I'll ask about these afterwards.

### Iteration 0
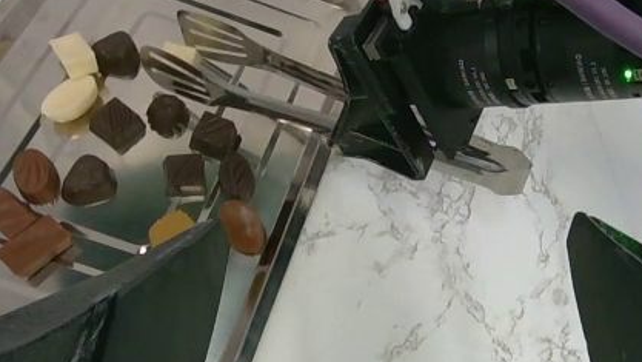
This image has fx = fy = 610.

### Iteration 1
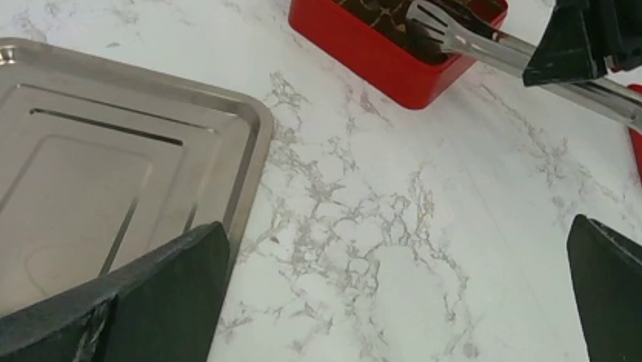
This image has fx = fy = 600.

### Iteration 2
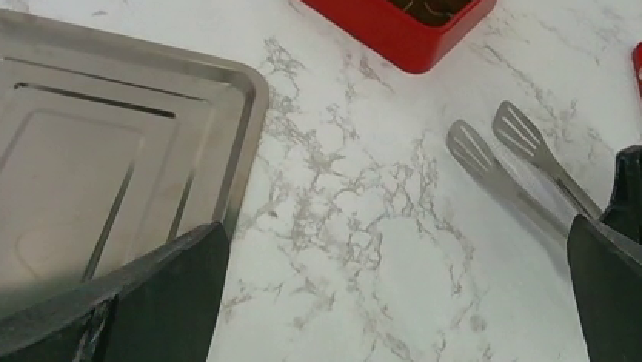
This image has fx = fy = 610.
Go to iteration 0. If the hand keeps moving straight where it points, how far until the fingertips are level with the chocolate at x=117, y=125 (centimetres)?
19.3
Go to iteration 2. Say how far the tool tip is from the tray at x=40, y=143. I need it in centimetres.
40.1
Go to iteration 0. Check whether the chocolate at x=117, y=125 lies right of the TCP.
no
